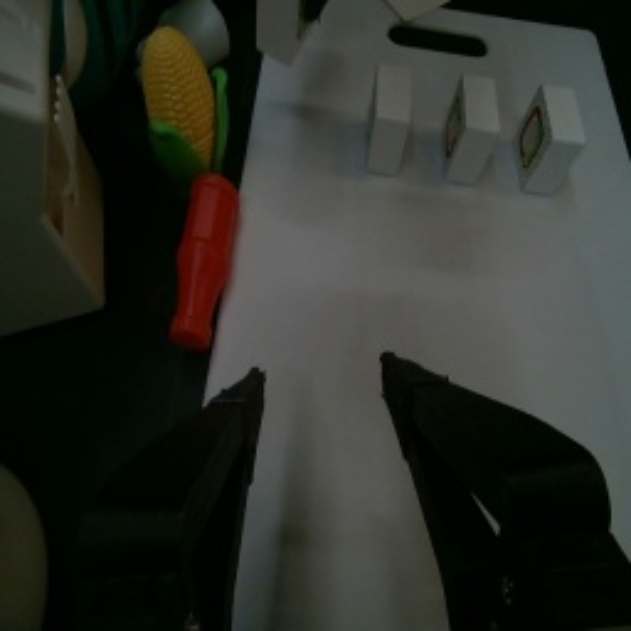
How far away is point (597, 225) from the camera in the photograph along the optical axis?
23.5 centimetres

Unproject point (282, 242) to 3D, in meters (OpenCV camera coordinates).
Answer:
(-0.020, -0.032, 0.219)

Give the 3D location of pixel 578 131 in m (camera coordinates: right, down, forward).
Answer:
(0.146, -0.078, 0.214)

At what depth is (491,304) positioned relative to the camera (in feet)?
0.700

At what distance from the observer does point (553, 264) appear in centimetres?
22.4

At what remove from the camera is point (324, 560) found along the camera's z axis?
16.8 centimetres

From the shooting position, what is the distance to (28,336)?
19.4 cm

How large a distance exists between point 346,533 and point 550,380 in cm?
12.3

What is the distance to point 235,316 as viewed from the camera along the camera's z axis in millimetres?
203

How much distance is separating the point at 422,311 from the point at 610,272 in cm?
11.7

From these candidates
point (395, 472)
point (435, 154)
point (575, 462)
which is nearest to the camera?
point (575, 462)

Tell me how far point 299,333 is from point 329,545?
7.8cm

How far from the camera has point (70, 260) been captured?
16.6cm

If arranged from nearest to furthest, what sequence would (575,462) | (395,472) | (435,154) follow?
1. (575,462)
2. (395,472)
3. (435,154)

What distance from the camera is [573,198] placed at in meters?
0.240

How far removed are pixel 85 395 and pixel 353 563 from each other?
0.140 meters

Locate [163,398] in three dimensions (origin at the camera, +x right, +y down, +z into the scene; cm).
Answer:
(-7.5, 2.9, 18.8)

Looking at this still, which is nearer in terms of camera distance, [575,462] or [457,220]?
[575,462]

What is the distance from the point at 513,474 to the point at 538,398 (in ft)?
0.512

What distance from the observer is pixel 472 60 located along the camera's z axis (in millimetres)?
279

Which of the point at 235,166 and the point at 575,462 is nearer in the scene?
the point at 575,462

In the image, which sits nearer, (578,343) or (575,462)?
(575,462)

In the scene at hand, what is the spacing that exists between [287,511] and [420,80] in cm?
22.9
